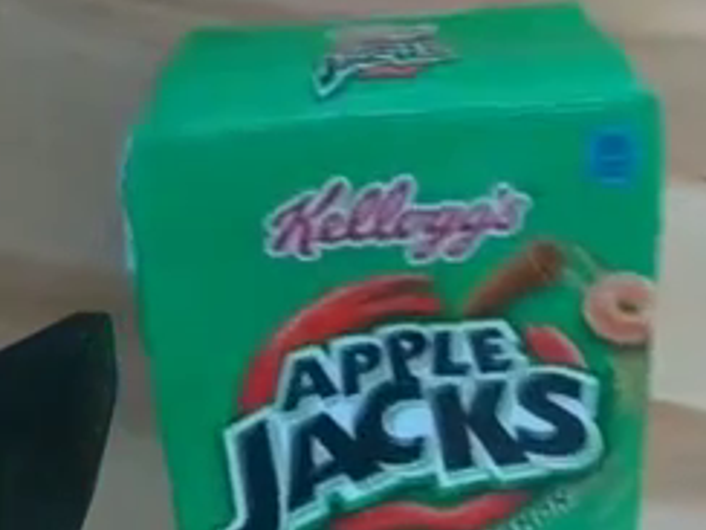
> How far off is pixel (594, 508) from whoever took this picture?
15.1 centimetres
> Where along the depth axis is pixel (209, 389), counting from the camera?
13.8 centimetres
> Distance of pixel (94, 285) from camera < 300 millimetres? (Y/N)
Y
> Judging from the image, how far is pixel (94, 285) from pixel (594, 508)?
9.7 centimetres
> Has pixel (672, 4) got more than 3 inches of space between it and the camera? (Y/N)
Y
